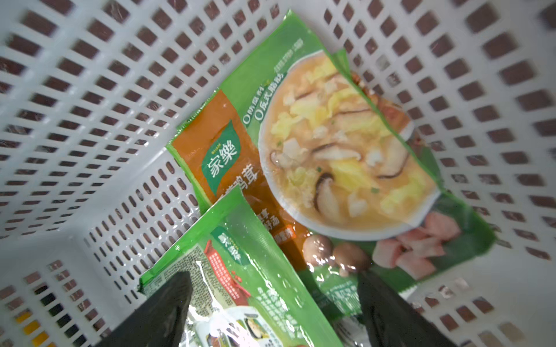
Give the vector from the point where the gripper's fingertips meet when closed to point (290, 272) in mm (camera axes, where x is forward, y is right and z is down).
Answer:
(12, 9, 2)

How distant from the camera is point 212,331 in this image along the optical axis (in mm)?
146

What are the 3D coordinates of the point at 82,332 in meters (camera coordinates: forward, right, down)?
(0.165, -0.161, 0.128)

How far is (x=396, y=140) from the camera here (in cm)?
9.6

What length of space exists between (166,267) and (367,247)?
15.1 centimetres

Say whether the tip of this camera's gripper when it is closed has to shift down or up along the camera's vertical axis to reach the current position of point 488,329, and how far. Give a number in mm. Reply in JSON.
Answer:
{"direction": "down", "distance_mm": 29}

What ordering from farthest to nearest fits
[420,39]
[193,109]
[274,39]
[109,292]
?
[109,292]
[193,109]
[274,39]
[420,39]

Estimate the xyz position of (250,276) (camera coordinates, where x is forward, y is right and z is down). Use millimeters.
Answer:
(122, -14, 62)

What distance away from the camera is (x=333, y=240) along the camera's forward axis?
10.1 centimetres

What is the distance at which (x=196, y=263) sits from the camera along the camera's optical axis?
0.15 m

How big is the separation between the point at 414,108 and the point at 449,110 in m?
0.02

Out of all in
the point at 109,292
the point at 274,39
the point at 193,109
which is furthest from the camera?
the point at 109,292

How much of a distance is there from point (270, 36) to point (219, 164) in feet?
0.28

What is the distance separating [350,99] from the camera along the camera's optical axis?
10.3cm

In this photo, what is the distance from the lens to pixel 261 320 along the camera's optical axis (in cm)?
12.9

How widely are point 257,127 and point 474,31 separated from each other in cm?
9.9

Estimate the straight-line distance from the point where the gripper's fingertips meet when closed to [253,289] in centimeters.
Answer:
3.7

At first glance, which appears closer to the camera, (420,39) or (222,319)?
(420,39)

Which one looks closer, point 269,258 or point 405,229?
point 405,229

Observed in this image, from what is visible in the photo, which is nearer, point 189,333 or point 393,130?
point 393,130

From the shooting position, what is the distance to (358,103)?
102mm

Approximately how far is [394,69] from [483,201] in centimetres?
7.8

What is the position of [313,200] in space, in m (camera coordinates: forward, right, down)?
(0.105, 0.022, 0.015)

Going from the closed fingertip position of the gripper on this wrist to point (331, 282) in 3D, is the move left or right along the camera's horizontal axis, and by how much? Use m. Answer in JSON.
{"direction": "right", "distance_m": 0.031}

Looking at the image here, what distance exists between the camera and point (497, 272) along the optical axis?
0.373 feet

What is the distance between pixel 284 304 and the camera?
0.12 m
